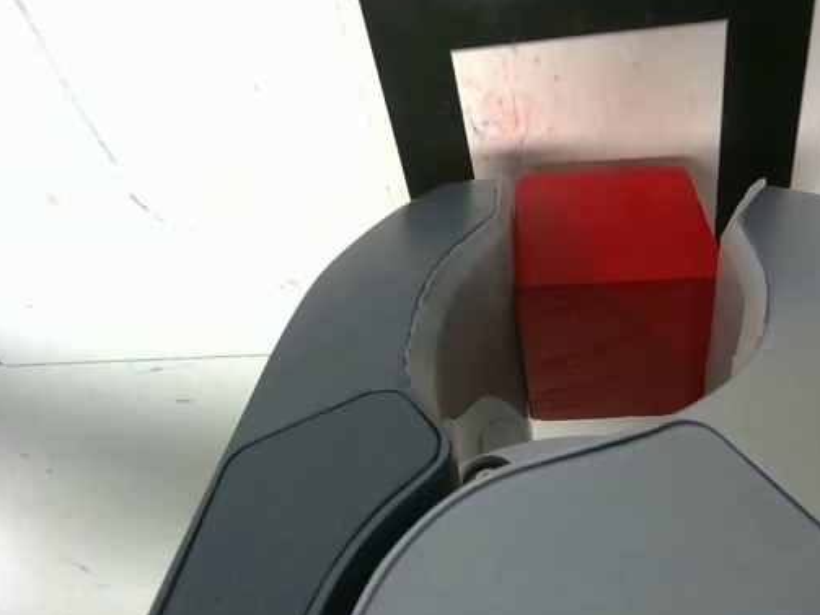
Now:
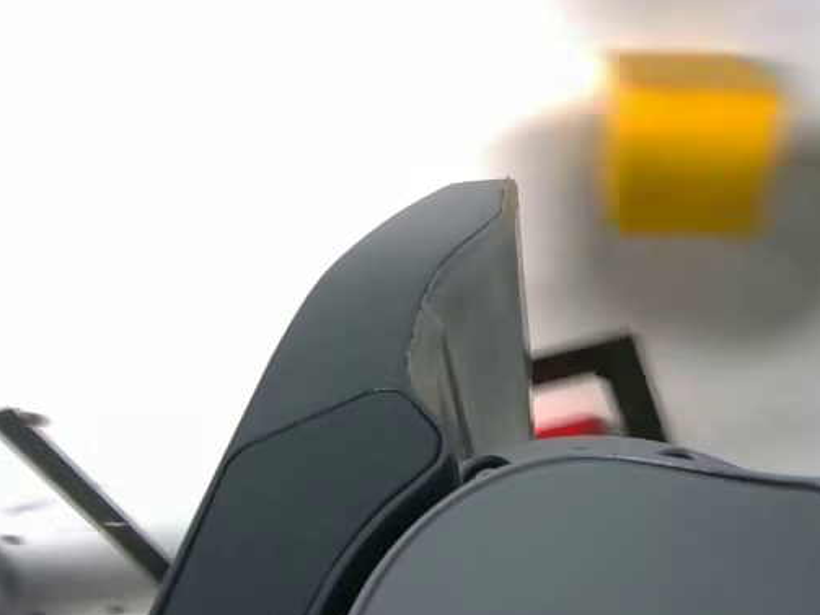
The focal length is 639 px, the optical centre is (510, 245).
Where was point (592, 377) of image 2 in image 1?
[717, 32]
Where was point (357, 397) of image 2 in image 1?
on the gripper
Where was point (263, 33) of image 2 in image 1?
out of view
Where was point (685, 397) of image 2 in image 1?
out of view
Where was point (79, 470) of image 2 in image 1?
out of view
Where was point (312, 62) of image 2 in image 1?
out of view
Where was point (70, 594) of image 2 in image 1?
out of view
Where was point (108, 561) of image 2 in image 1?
out of view
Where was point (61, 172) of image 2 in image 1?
out of view
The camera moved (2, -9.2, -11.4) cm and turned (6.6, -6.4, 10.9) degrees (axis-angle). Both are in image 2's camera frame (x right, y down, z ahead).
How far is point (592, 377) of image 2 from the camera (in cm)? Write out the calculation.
In image 1: (717, 32)
Lens distortion: small
Corrected for the turn = (717, 32) rotated by (-6.6, 6.4, -10.9) degrees = (752, 62)
Shift in y = 62 - 377 = -315 px
Pixels from centre = 62 - 245 = -183 px
Depth = (focal length * move down - pixels from centre * move ahead) / shift = (639 * (-9.2) - (-183) * (-11.4)) / (-315) = (-5878.8 - 2086.2) / (-315) = -7965 / (-315) = 25.3 cm
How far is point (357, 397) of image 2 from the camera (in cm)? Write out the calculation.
In image 1: it moves with the camera, so can't triangulate
Depth by eye ~ 7.5 cm
